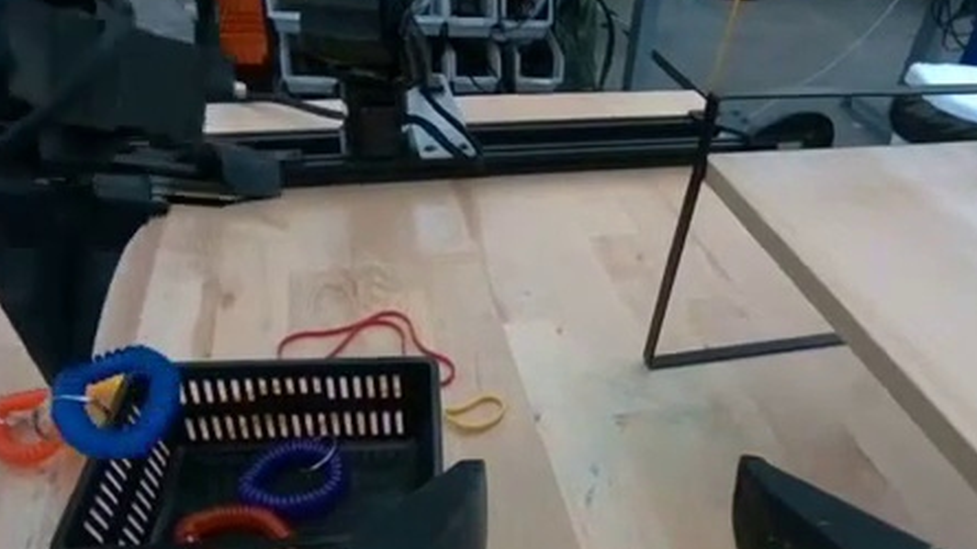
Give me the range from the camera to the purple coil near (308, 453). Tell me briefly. The purple coil near (308, 453) sits 378 mm from the camera.
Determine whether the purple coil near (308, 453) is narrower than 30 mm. No
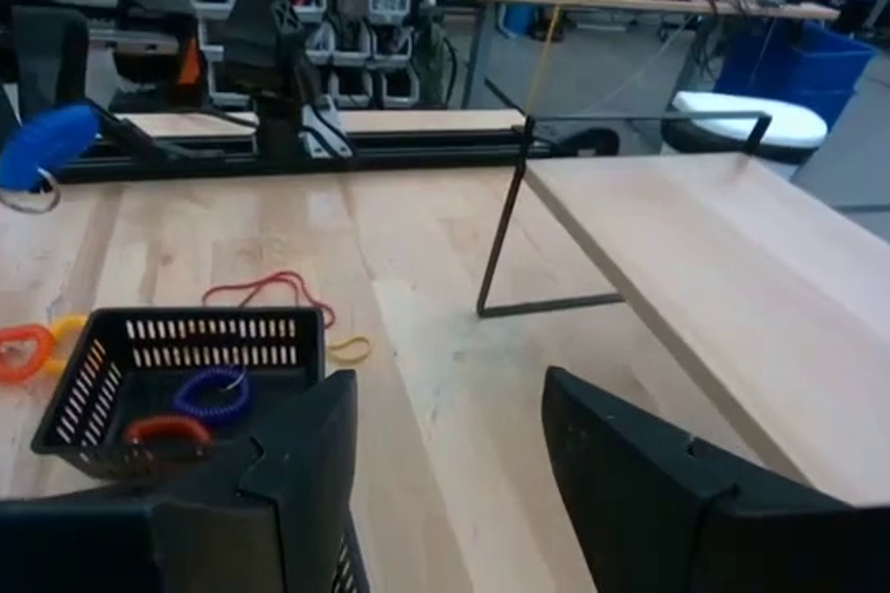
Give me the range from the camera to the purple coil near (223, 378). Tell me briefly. The purple coil near (223, 378) sits 380 mm from the camera.
